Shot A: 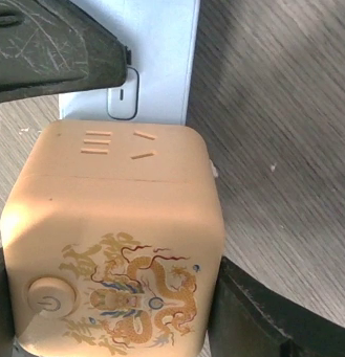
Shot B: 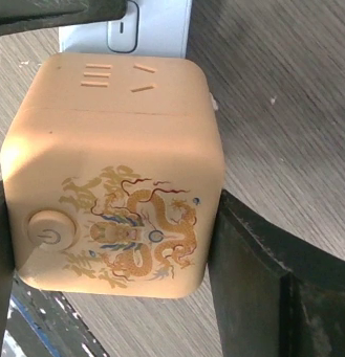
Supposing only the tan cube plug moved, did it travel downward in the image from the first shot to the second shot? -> no
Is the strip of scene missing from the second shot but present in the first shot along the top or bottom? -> top
